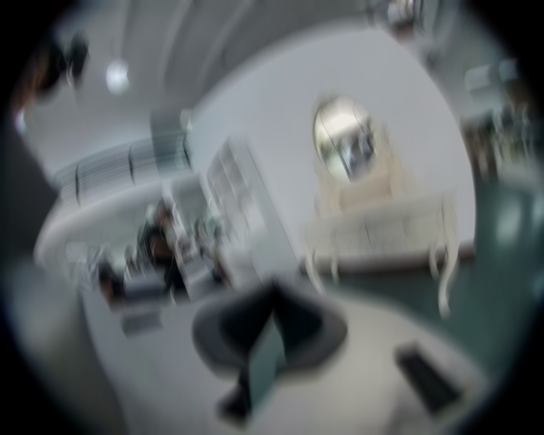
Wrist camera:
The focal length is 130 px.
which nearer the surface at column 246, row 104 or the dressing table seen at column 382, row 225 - the dressing table seen at column 382, row 225
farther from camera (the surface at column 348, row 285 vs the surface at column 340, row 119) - the surface at column 348, row 285
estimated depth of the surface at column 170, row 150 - 2.71 meters
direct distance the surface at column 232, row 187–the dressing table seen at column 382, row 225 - 1.91 meters
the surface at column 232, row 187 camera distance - 1.94 meters
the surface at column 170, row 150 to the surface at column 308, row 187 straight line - 3.77 meters
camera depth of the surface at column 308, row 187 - 1.22 meters
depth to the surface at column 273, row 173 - 1.45 meters
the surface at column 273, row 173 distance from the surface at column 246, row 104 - 0.97 meters
